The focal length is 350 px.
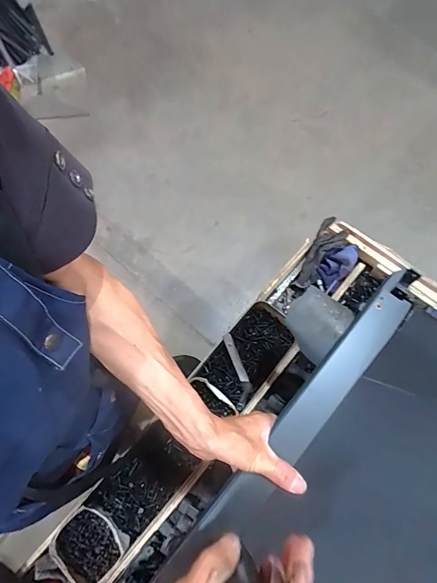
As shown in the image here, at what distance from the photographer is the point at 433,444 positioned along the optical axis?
454 millimetres

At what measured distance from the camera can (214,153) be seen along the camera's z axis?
1.80m

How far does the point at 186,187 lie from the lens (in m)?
1.71

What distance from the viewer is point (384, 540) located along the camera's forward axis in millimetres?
454

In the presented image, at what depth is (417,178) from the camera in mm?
1543

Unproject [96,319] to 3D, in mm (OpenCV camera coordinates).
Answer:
(-138, 32, 399)

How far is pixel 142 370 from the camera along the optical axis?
0.41m

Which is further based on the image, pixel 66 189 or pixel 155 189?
pixel 155 189

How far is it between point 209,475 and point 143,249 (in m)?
1.03

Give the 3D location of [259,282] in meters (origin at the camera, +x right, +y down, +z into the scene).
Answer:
(0.196, -0.043, 1.707)

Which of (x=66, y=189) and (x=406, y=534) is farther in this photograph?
(x=406, y=534)

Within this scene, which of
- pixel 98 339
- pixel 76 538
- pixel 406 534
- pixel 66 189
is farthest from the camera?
pixel 76 538

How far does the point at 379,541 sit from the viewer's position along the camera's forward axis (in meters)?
0.46

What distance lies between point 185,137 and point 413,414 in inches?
66.32

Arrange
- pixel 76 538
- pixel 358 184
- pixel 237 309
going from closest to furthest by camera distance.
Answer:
pixel 76 538, pixel 237 309, pixel 358 184

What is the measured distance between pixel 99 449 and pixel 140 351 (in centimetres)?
17.0

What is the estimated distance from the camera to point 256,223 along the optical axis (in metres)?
1.78

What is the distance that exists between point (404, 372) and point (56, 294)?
16.75 inches

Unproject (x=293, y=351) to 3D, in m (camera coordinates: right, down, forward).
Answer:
(0.156, 0.125, 0.737)

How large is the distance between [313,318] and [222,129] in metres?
1.53

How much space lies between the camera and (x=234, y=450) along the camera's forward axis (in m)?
0.41

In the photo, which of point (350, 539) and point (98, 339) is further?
point (350, 539)

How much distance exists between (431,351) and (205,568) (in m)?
0.38
